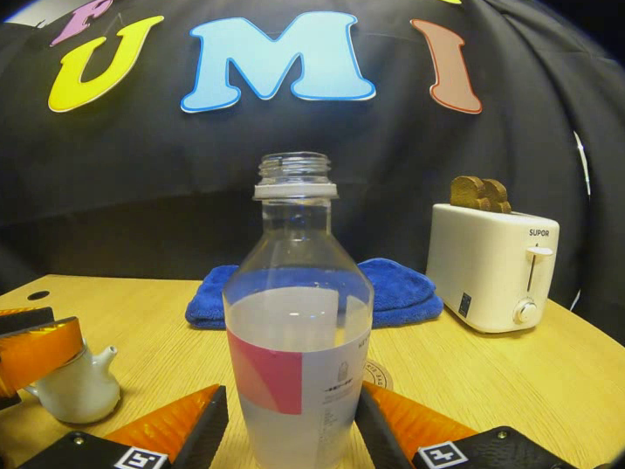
camera-to-pixel [166, 418] distance ... 8.1 cm.
distance camera to pixel [59, 327] ... 11.6 cm.
pixel [168, 90] camera depth ... 44.1 cm.
